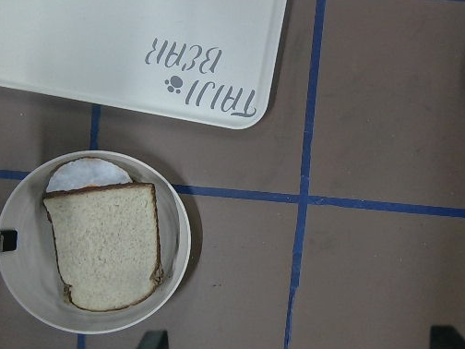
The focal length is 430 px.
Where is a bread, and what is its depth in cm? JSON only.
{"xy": [103, 224], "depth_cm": 47.9}
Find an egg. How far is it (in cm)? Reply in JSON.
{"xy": [83, 173], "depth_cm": 48.2}
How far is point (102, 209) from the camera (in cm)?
47.8
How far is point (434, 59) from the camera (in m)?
0.48
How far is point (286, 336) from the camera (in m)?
0.50
